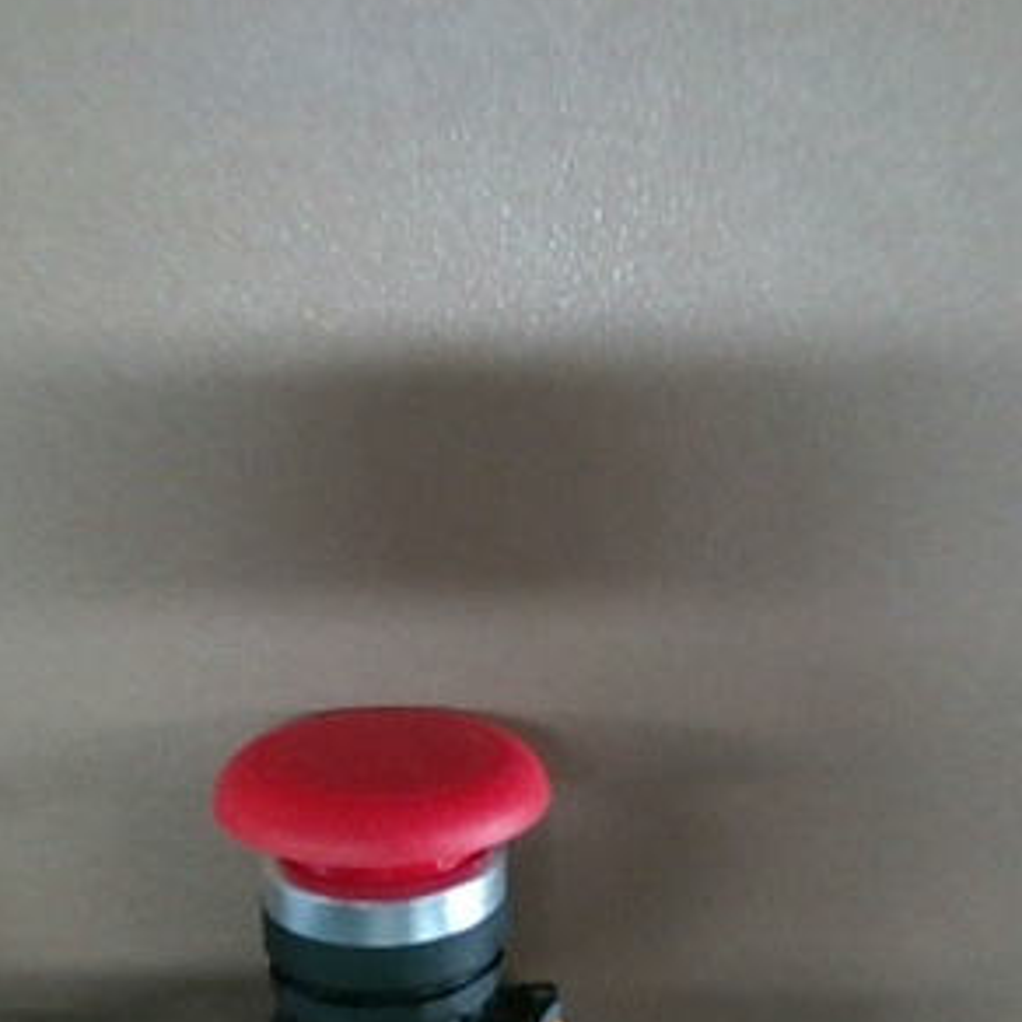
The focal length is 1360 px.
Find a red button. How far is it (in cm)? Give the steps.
Location: (376, 803)
Edge pixels: (215, 803), (547, 803)
Size in the image = 547 − 215 = 332 px
Physical size ≈ 3.8 cm
Distance from the camera = focal length × physical size ÷ size in the image = 1360 × 3.8 ÷ 332 = 15.6 cm
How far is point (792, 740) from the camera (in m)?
0.176
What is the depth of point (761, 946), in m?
0.183
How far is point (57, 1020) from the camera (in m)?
0.189
